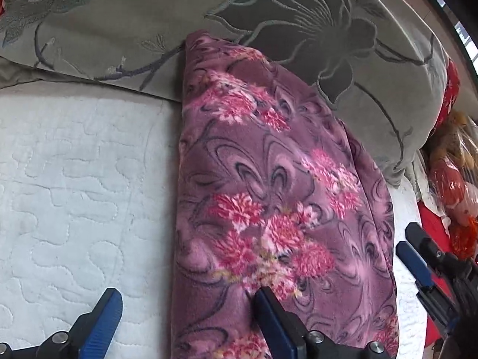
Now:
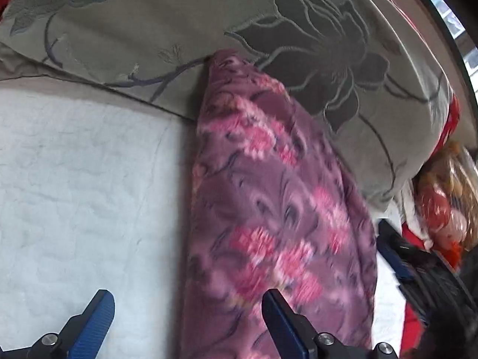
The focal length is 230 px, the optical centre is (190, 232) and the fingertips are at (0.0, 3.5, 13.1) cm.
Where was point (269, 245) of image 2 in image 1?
[254, 211]
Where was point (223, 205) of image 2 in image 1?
[200, 173]
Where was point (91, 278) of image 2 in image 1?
[84, 261]
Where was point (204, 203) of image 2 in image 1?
[184, 176]
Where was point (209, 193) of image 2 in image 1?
[188, 165]
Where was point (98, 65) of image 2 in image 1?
[87, 62]
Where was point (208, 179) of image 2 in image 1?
[188, 152]
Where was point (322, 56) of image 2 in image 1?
[306, 26]
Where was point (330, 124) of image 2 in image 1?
[327, 95]
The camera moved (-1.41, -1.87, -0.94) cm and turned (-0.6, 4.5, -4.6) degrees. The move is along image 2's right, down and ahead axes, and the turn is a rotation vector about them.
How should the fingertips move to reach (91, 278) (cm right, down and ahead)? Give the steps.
Match in image 1: (84, 261)
Lens distortion: small
Without the rotation = (84, 261) rotated by (0.6, -4.5, 4.6) degrees = (59, 250)
Shift in x = 59 - 91 = -32 px
Pixels from centre = 59 - 190 = -131 px
Depth = (focal length * move right - pixels from centre * move ahead) / shift = (230 * (-1.41) - (-131) * (-0.94)) / (-32) = (-324.3 - 123.14) / (-32) = -447.44 / (-32) = 14.0 cm
Right of the camera ≈ -6.6 cm
Down from the camera ≈ 3.0 cm
Offset = (right, down, depth) - fingertips = (-6.6, 3.0, 14.0) - (0.0, 3.5, 13.1) = (-6.6, -0.5, 0.9) cm
Between the fingers? no
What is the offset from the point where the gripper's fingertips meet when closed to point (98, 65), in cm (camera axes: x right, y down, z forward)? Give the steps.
Match in image 1: (87, 62)
Lens distortion: too large to triangulate
Depth by eye ≈ 16.3 cm
Right of the camera ≈ -8.7 cm
Down from the camera ≈ -15.8 cm
Offset = (right, down, depth) - fingertips = (-8.7, -15.8, 16.3) - (0.0, 3.5, 13.1) = (-8.7, -19.3, 3.2) cm
Between the fingers? no
